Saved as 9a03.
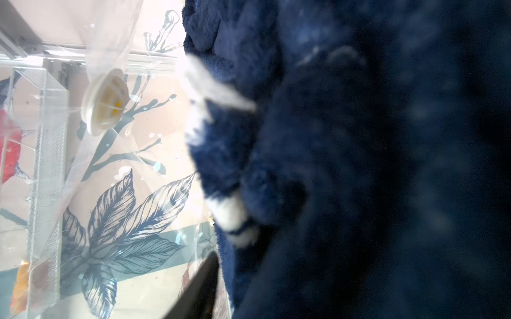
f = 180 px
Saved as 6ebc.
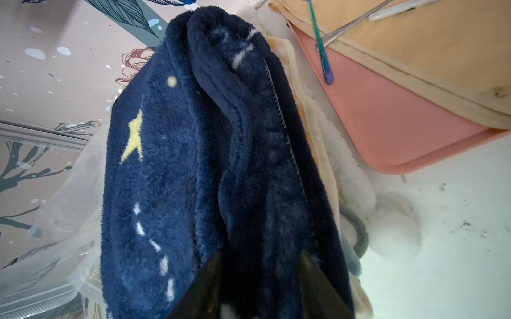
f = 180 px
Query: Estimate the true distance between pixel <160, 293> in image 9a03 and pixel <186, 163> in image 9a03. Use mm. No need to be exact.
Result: approximately 314 mm
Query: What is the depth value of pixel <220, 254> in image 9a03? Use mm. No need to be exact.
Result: approximately 70 mm
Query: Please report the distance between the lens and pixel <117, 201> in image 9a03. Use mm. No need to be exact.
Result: approximately 458 mm
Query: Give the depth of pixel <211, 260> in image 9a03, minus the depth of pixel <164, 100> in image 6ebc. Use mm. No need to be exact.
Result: -103 mm
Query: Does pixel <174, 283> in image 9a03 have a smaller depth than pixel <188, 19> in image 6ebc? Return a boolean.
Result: false
